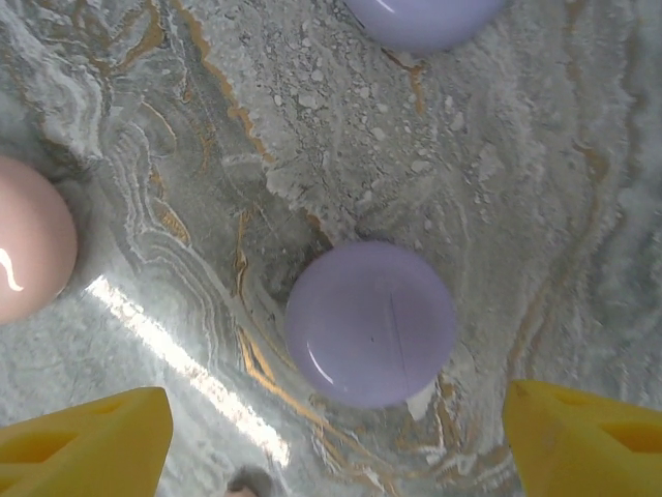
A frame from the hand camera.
Q1. I need to know whether the lilac disc near (370,315) is narrow enough for fingers that open to 2.1 cm. Is it?
A1. No.

Q2. The lilac earbud near (417,26) stays where it is. Does the lilac disc near (370,315) need to move up or down in the image to get there?
A2. Up.

